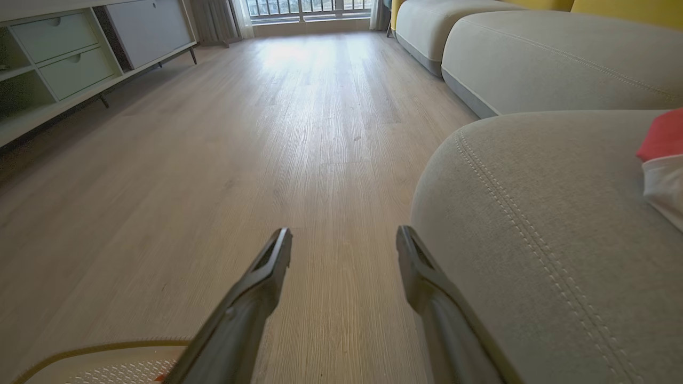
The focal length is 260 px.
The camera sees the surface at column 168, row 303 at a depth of 548 millimetres.
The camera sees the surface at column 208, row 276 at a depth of 596 millimetres.
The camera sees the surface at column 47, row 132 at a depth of 1341 millimetres.
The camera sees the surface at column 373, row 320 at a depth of 495 millimetres.
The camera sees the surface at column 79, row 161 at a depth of 1065 millimetres.
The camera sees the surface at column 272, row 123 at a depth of 1221 millimetres.
